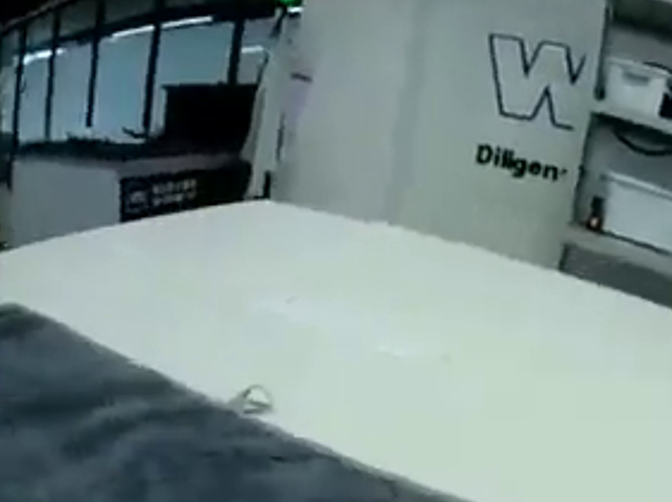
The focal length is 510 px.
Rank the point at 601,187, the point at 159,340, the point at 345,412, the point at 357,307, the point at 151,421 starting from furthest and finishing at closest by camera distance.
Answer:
the point at 601,187
the point at 357,307
the point at 159,340
the point at 345,412
the point at 151,421

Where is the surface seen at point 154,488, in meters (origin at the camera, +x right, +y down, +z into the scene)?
(-0.114, 0.141, 0.272)

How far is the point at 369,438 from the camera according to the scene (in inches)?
14.57

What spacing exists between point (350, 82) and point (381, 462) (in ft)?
8.783

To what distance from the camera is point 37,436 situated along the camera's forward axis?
0.299m

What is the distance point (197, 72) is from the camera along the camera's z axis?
159.99 inches

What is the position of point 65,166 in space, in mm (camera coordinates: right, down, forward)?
(-1389, -493, 2346)

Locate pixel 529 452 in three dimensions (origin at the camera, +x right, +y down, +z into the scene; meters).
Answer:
(0.159, 0.161, 0.369)

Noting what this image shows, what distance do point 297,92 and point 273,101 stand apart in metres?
0.271

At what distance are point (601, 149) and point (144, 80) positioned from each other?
3.893 metres

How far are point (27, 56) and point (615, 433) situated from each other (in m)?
6.768

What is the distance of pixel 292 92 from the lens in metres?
2.851

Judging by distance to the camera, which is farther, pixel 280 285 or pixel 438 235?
pixel 438 235

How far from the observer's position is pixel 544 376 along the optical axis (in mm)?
514

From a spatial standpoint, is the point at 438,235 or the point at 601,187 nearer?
the point at 601,187

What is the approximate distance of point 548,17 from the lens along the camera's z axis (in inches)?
92.43

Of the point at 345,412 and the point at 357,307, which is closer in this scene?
the point at 345,412

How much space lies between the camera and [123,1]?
4366 millimetres

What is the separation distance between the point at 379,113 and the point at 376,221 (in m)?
0.610

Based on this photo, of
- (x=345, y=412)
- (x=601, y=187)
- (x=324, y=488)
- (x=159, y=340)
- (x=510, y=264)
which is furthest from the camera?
(x=601, y=187)

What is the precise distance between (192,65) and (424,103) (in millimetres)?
2336

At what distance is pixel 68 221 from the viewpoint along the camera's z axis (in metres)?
2.414

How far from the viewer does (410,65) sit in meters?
2.646
